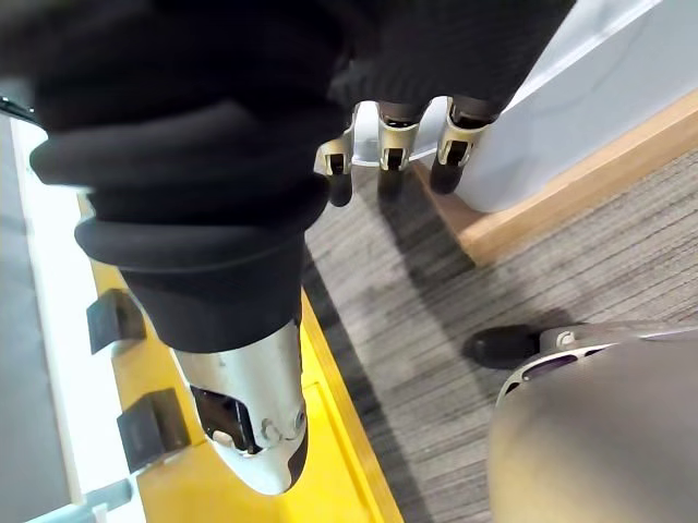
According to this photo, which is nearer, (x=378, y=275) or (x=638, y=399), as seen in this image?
(x=638, y=399)

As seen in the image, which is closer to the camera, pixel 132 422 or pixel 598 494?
pixel 598 494

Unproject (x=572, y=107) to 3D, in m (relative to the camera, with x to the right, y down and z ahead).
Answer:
(0.189, -0.136, 0.270)

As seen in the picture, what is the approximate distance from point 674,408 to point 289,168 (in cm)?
16.3

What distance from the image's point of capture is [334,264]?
2.333ft

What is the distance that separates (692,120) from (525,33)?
18.65 inches

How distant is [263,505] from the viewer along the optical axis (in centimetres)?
46.7

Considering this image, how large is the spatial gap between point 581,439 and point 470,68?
0.502ft

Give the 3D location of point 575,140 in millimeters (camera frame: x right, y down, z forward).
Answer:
(231, -132, 326)

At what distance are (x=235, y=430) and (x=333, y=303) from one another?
2.036ft

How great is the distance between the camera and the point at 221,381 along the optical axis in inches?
2.94

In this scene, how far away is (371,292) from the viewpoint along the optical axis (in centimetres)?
66.5

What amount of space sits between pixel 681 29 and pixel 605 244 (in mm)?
346

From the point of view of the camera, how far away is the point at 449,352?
0.58 m

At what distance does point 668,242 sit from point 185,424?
2.580ft

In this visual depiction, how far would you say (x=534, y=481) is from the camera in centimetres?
13.5

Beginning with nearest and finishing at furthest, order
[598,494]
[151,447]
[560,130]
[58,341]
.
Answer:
[598,494]
[560,130]
[151,447]
[58,341]

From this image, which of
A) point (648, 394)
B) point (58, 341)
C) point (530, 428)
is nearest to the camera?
point (648, 394)

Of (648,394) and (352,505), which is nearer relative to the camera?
(648,394)

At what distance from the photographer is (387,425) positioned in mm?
624

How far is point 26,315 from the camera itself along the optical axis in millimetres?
886

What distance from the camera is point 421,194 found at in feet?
2.09

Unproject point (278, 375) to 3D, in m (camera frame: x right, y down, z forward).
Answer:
(-0.015, 0.024, 0.079)
